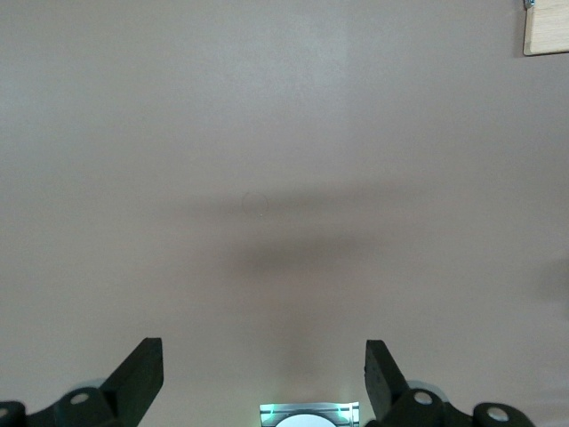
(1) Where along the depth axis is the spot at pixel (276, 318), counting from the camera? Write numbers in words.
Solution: Sixty-two centimetres
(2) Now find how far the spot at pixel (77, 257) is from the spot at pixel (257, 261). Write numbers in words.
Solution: Thirty-two centimetres
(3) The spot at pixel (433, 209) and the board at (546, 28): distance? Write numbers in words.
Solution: Twenty-nine centimetres
